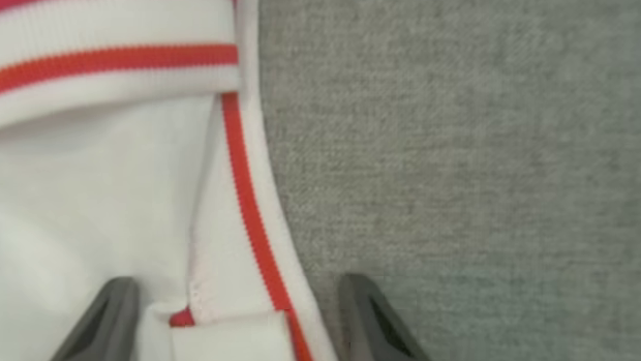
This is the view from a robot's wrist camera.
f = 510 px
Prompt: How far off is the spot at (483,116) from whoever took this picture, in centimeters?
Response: Estimated at 10.3 centimeters.

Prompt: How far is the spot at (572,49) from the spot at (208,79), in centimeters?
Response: I get 6.6 centimeters.

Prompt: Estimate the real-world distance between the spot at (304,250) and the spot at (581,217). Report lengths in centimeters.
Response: roughly 4.9 centimeters

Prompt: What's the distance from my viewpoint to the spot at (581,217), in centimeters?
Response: Close to 10.0 centimeters.

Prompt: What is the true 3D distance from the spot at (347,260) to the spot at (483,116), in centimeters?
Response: Somewhere around 3.6 centimeters.

